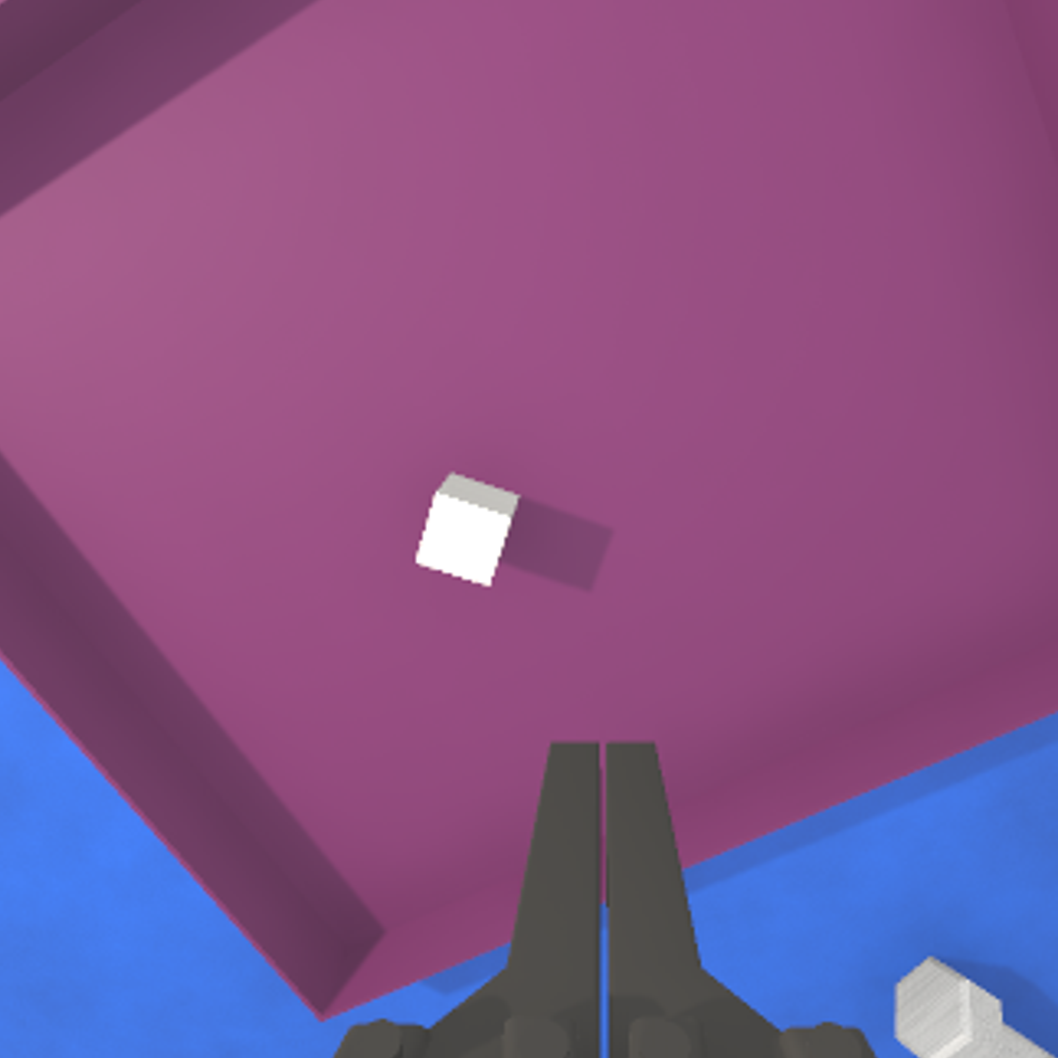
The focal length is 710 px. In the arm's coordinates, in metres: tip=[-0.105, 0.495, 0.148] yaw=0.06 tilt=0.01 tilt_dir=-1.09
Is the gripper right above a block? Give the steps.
Block: pixel (466, 529)
Going straight down, the gripper lands at: (599, 539)
Error right in the picture ≈ -0.036 m
Error up in the picture ≈ 0.011 m
Picture right, in the arm's axes = (cos(yaw), sin(yaw)) = (cos(0.06), sin(0.06)) = (0.998, 0.060)
Picture up, in the arm's axes = (-sin(yaw), cos(yaw)) = (-0.060, 0.998)
Move = error right × picture right + error up × picture up = -0.036 × (0.998, 0.060) + 0.011 × (-0.060, 0.998) = (-0.037, 0.009) m
Goal = tip + move = (-0.105, 0.495) + (-0.037, 0.009) = (-0.142, 0.504) m
Length of the move = √((-0.037)² + 0.009²) = 0.038 m
Lined up (within 0.02 m)? 0.038 ≥ 0.02, so no
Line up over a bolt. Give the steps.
Bolt: pixel (977, 1046)
Going straight down, the gripper lands at: (599, 539)
Error right in the picture ≈ 0.126 m
Error up in the picture ≈ -0.172 m
Picture right, in the arm's axes = (cos(yaw), sin(yaw)) = (cos(0.06), sin(0.06)) = (0.998, 0.060)
Picture up, in the arm's axes = (-sin(yaw), cos(yaw)) = (-0.060, 0.998)
Move = error right × picture right + error up × picture up = 0.126 × (0.998, 0.060) + (-0.172) × (-0.060, 0.998) = (0.136, -0.164) m
Goal = tip + move = (-0.105, 0.495) + (0.136, -0.164) = (0.031, 0.331) m
Length of the move = √(0.136² + (-0.164)²) = 0.213 m
Lined up before moving (within 0.02 m)? 0.213 ≥ 0.02, so no
